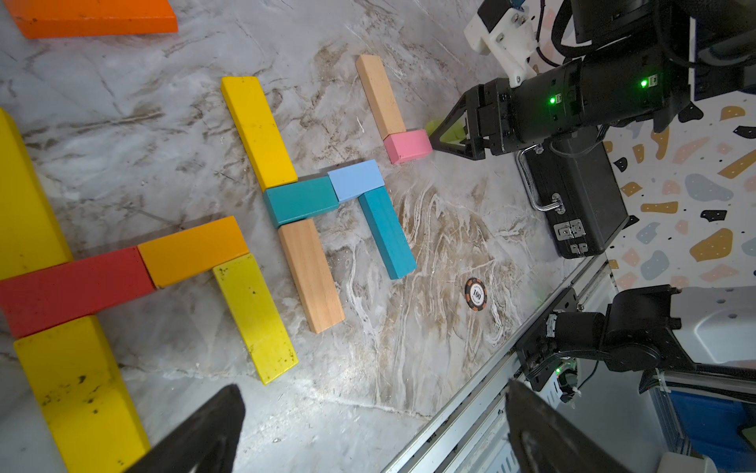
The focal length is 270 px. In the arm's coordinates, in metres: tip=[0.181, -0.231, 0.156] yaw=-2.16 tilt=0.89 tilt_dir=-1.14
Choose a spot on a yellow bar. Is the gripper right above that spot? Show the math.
Yellow bar: at (248, 296)
Going straight down, the gripper lands at: (280, 356)
Offset right in the image ~ -0.027 m
Offset up in the image ~ 0.041 m
Image right, in the arm's axes = (cos(yaw), sin(yaw)) = (cos(-2.16), sin(-2.16)) = (-0.556, -0.831)
Image up, in the arm's axes = (-sin(yaw), cos(yaw)) = (0.831, -0.556)
Move = offset right * image right + offset up * image up = -0.027 * (-0.556, -0.831) + 0.041 * (0.831, -0.556) = (0.049, 0.000) m
New position = tip + move = (0.181, -0.231) + (0.049, 0.000) = (0.230, -0.231) m
Distance to move = sqrt(0.049**2 + 0.000**2) = 0.049 m
Lined up (within 0.02 m)? 0.049 >= 0.02, so no
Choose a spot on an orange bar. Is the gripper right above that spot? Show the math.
Orange bar: at (135, 18)
Going straight down, the gripper lands at: (280, 356)
Offset right in the image ~ -0.121 m
Offset up in the image ~ 0.224 m
Image right, in the arm's axes = (cos(yaw), sin(yaw)) = (cos(-2.16), sin(-2.16)) = (-0.556, -0.831)
Image up, in the arm's axes = (-sin(yaw), cos(yaw)) = (0.831, -0.556)
Move = offset right * image right + offset up * image up = -0.121 * (-0.556, -0.831) + 0.224 * (0.831, -0.556) = (0.253, -0.024) m
New position = tip + move = (0.181, -0.231) + (0.253, -0.024) = (0.434, -0.255) m
Distance to move = sqrt(0.253**2 + (-0.024)**2) = 0.254 m
Lined up (within 0.02 m)? 0.254 >= 0.02, so no
